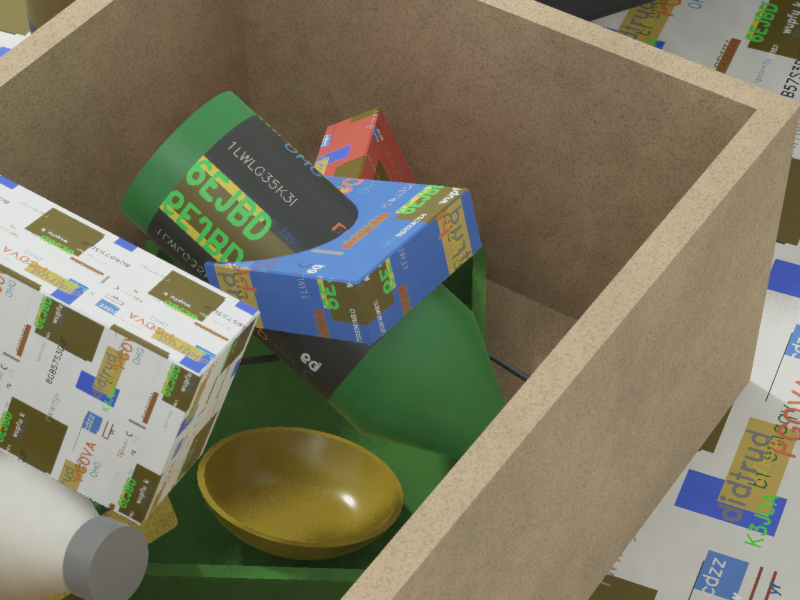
[request] What's the camera's distance to the point at (342, 86), in cm?
[reply] 95.2 centimeters
[request] Where along the depth axis is the box near (361, 263), counting from the camera, in cm?
[reply] 74.7 centimeters
[request] Find which of the bottle near (291, 209) and the point at (323, 413) lies farther from the camera.
[reply] the point at (323, 413)
